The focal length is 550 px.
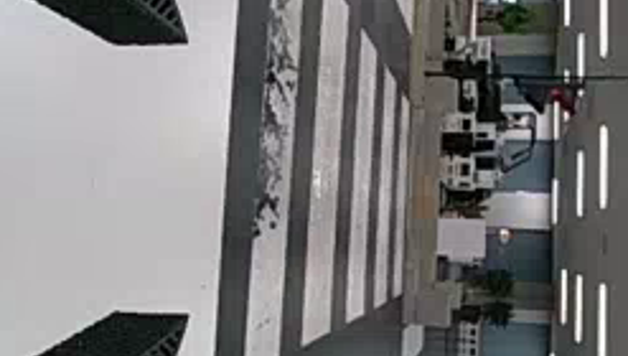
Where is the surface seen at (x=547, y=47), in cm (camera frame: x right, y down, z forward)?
(631.9, -354.8, 1425.7)

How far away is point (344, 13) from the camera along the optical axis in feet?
12.372

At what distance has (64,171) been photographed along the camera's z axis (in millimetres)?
434

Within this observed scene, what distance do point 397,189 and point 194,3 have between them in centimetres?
544.6

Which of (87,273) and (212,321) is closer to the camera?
(87,273)

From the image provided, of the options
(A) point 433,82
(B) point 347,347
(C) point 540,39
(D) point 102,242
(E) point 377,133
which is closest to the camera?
(D) point 102,242

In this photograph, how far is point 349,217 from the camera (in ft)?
13.308

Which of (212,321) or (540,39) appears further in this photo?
(540,39)

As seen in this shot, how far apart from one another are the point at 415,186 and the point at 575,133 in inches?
223.90

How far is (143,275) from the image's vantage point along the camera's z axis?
1.724 ft

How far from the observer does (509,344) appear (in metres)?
14.171

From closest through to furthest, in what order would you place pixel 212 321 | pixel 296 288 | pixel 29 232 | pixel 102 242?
pixel 29 232 < pixel 102 242 < pixel 212 321 < pixel 296 288

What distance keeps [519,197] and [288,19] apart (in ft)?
42.440

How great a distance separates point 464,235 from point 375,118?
4499 millimetres

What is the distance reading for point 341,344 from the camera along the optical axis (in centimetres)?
395.9

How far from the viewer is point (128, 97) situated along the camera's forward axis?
499 millimetres

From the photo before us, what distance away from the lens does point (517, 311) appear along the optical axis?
14.170 m

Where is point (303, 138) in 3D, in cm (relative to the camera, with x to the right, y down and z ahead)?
(-4.7, -22.0, 311.0)

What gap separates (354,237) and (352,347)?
0.837 m

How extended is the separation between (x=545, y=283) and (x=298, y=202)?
12.883 m

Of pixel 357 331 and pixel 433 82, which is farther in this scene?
pixel 433 82

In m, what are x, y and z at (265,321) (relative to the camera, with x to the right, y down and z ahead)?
(-0.221, 0.685, 2.677)

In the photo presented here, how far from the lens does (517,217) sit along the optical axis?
14.371 metres
